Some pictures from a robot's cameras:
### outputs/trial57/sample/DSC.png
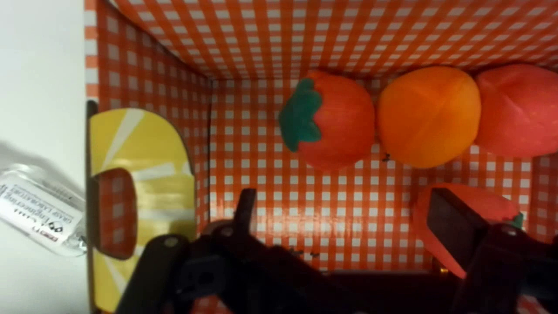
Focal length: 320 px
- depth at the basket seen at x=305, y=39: 160 mm.
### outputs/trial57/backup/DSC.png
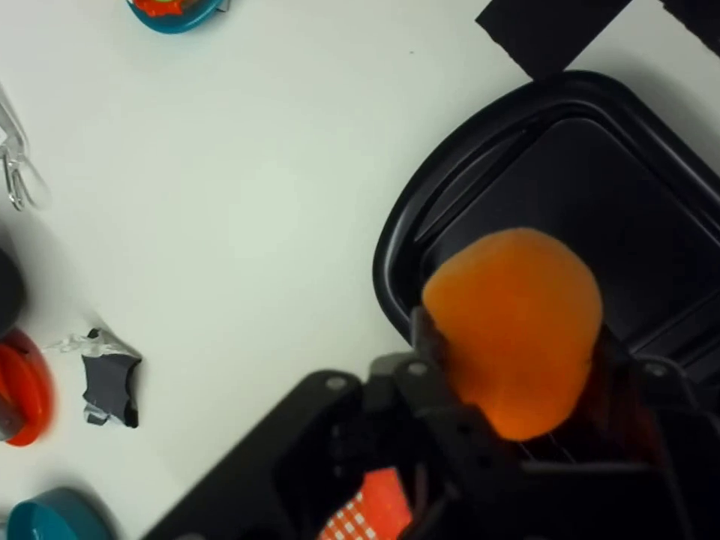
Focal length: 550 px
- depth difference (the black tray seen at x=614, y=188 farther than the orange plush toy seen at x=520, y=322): 106 mm.
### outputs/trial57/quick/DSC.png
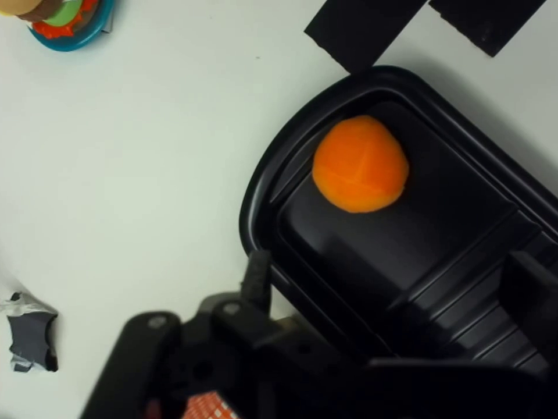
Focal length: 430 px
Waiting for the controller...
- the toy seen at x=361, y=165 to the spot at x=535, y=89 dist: 112 mm.
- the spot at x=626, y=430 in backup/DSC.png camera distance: 116 mm.
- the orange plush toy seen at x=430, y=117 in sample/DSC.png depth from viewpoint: 182 mm.
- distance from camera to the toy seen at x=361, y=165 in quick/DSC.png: 240 mm.
